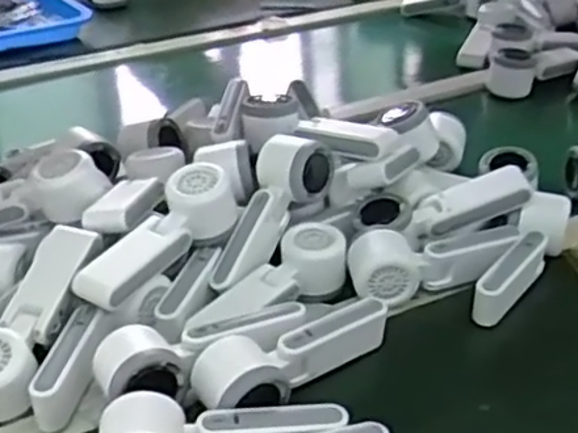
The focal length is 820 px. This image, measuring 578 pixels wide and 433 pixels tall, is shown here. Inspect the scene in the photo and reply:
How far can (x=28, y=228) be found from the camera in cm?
74.4

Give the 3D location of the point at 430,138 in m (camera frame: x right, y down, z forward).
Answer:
(0.147, -0.081, 0.851)

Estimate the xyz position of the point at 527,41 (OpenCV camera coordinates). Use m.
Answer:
(0.333, -0.245, 1.139)

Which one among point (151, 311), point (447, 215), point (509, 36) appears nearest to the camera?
point (151, 311)

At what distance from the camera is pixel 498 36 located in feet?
3.772

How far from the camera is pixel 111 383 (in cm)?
57.6

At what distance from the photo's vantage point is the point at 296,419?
0.560 m

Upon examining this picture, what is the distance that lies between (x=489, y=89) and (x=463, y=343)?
1.685 ft

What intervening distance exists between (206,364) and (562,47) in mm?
767

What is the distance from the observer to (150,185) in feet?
2.459

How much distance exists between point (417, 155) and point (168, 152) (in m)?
0.247

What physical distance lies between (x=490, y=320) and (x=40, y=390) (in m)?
0.365

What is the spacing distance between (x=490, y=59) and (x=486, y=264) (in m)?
0.470

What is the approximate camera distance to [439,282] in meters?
0.724

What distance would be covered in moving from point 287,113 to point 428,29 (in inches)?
26.15

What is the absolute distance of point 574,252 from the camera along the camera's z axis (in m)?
0.779

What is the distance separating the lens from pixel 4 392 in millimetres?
591

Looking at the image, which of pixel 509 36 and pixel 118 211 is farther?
pixel 509 36

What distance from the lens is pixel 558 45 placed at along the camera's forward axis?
1135 mm

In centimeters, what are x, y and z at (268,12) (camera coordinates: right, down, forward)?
(-3.4, -33.8, 135.9)

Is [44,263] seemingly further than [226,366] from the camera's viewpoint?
Yes

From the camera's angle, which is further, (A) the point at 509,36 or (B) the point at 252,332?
(A) the point at 509,36

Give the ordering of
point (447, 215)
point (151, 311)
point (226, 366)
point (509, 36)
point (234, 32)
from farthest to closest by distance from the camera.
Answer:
point (234, 32) → point (509, 36) → point (447, 215) → point (151, 311) → point (226, 366)
